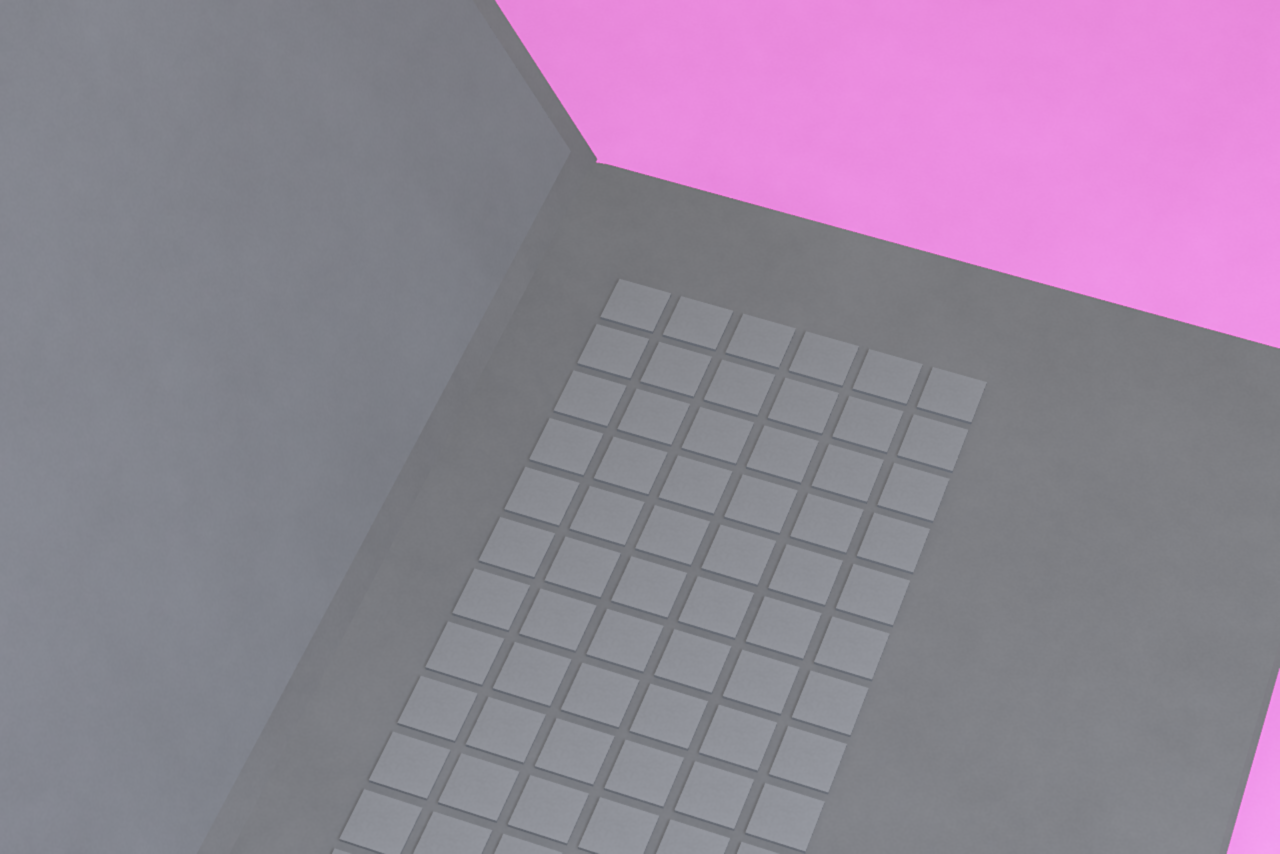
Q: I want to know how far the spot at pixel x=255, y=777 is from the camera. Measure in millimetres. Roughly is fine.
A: 820
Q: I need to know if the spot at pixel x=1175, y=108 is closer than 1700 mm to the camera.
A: Yes.
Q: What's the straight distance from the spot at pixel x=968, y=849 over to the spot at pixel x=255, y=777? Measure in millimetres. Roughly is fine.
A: 182
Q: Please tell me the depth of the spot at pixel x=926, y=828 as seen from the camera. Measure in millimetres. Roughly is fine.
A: 820
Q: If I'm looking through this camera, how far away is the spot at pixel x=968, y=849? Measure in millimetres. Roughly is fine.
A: 816
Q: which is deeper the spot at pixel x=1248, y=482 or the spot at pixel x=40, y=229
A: spot at pixel x=1248, y=482
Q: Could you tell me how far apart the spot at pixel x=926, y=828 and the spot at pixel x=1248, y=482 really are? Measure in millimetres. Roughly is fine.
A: 150
